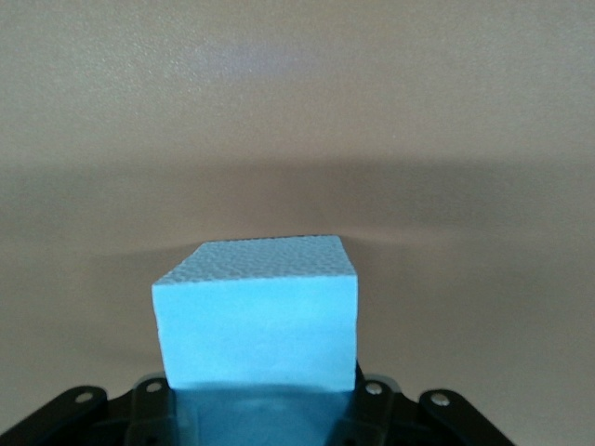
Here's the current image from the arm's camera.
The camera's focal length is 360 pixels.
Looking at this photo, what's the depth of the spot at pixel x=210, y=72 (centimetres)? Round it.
14 cm
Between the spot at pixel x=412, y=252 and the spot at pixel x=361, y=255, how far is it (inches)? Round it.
1 in
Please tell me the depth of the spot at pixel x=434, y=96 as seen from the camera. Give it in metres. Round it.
0.14 m
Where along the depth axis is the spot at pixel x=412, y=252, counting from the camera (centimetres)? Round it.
16 cm
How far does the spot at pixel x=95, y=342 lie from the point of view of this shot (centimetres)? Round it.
17 cm
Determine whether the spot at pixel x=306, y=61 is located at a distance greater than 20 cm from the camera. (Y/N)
N
